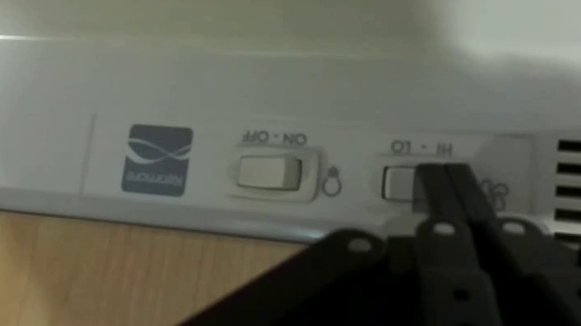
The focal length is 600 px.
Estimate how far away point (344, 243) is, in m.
0.119
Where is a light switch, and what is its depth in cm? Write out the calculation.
Pixel: (264, 171)
Opposite edges: (238, 172), (301, 172)
Span in pixels = 301 - 238 = 63 px
Actual span ≈ 2.1 cm
Depth = focal length × actual span / span in pixels = 600 × 2.1 / 63 = 20.0 cm
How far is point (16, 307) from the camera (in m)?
0.188
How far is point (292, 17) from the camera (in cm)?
18.2
